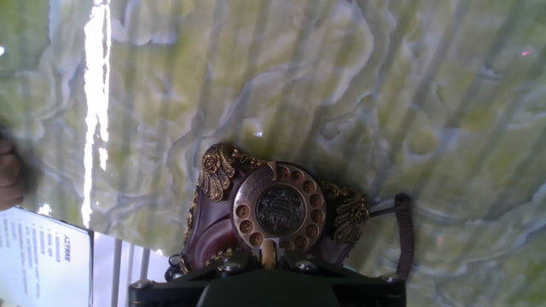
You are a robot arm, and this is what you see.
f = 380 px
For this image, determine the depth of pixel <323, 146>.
398 millimetres or so.
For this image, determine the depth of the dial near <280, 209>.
339 millimetres or so.
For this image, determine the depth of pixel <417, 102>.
359 millimetres or so.
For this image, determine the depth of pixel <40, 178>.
487 millimetres or so.
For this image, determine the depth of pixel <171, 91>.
398 millimetres or so.
